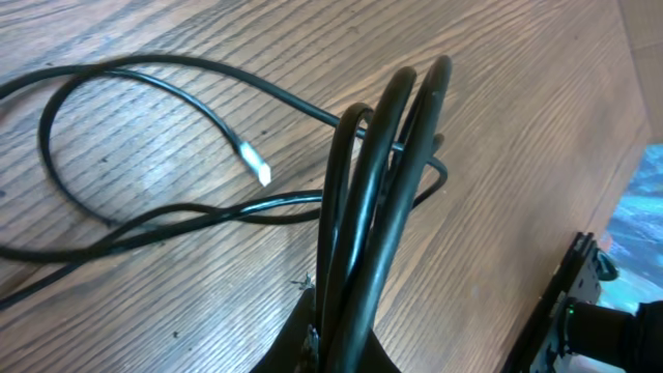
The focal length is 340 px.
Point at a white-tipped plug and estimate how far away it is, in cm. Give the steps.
Location: (254, 161)
Endpoints: (241, 144), (269, 181)
Size in the image = √((269 - 241)² + (181 - 144)²) = 46 px
True size ≈ 3.3 cm
Depth = focal length × true size / size in the image = 340 × 3.3 / 46 = 24.4 cm
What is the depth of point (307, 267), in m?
0.262
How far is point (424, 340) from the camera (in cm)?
32.8
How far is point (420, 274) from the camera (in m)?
0.328
